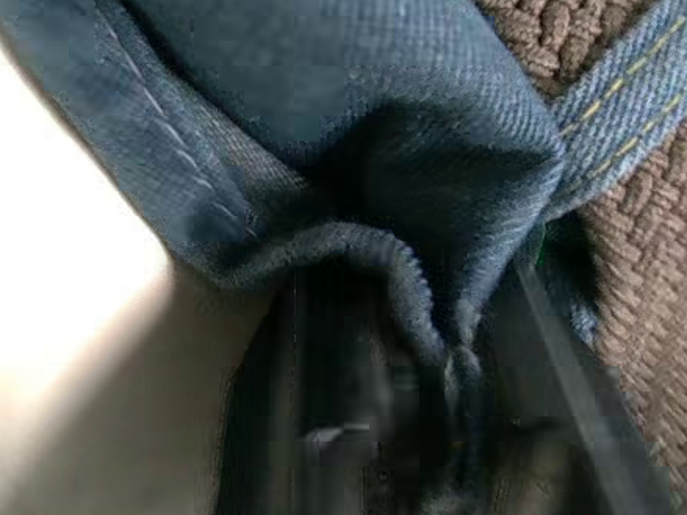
### Guess how far the spot at pixel (593, 116) is from the lens. Report lengths in inches.
2.8 inches.

### Need depth of the spot at pixel (183, 363) from the camera. Report lengths in inches.
2.7 inches.

### Where along the depth axis is the spot at pixel (47, 503), counting from the camera, in inches?
2.7 inches.

### Determine the distance from the spot at pixel (47, 503) to the spot at pixel (614, 86). Report lengths in inches.
3.2 inches.

### What's the camera's distance to the spot at pixel (426, 390), in inches?
2.6 inches.

### Please report the distance between the lens and the spot at pixel (531, 3). Report lengths in inches.
2.7 inches.

